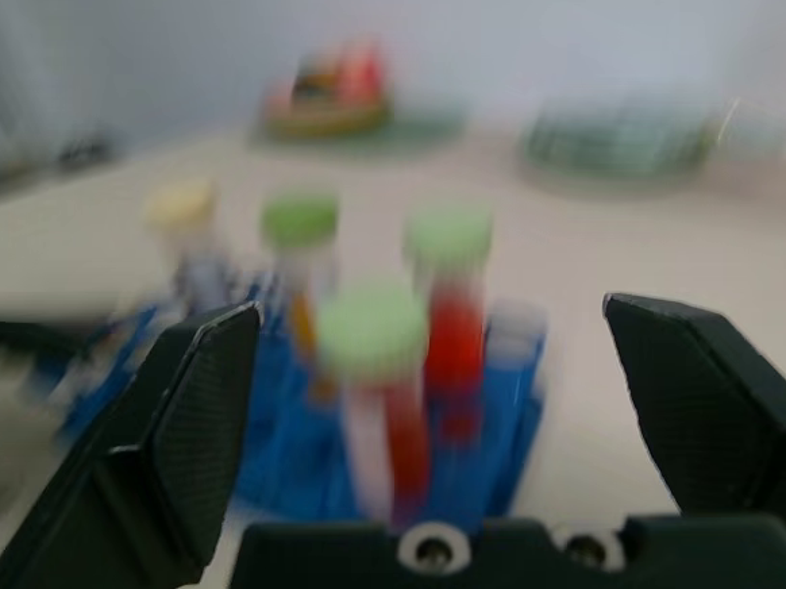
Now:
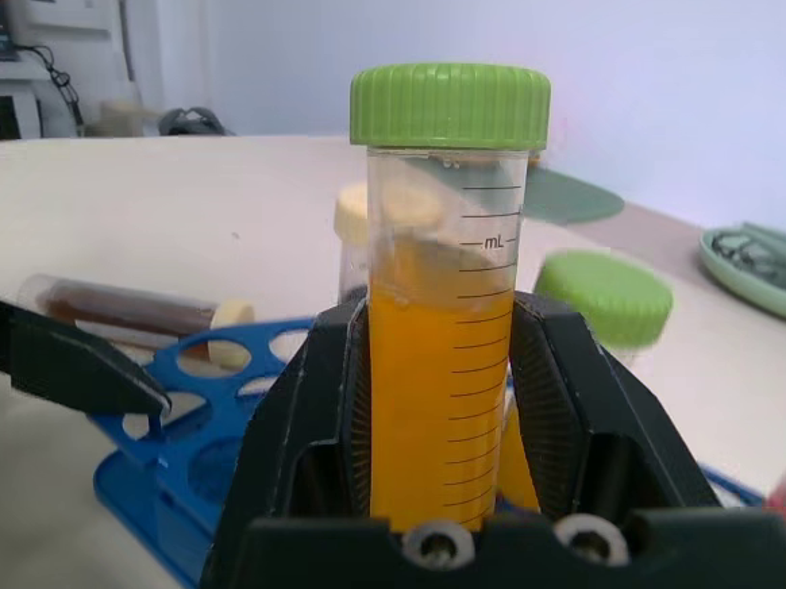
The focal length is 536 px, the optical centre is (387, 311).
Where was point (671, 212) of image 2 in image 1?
[505, 110]
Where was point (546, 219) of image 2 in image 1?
[395, 152]
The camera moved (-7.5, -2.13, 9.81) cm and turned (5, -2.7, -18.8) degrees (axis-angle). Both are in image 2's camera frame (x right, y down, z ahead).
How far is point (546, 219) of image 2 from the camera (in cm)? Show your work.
Match in image 1: (395, 152)
Lens distortion: small
With the camera's turn undone = (395, 152) rotated by (-5, 2.7, 18.8) degrees = (462, 215)
Parallax in x = 462 − 546 = -84 px
Pixels from centre = 462 − 387 = 75 px
Depth = (focal length × move right − pixels from centre × move ahead) ÷ parallax = (536 × (-7.5) − 75 × 9.81) ÷ (-84) = (-4020 − 735.75) ÷ (-84) = -4755.75 ÷ (-84) = 56.6 cm
